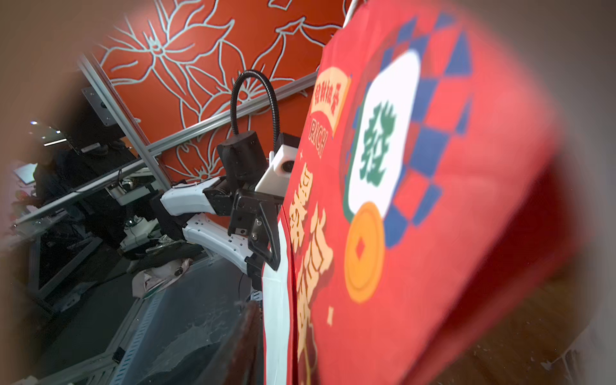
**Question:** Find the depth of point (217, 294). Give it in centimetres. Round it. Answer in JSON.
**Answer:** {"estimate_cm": 65}

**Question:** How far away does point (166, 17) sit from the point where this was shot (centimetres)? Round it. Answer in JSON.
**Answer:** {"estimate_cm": 56}

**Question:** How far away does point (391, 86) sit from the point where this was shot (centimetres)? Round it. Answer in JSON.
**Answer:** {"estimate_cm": 6}

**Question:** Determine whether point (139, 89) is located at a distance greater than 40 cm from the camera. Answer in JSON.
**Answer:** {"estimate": true}

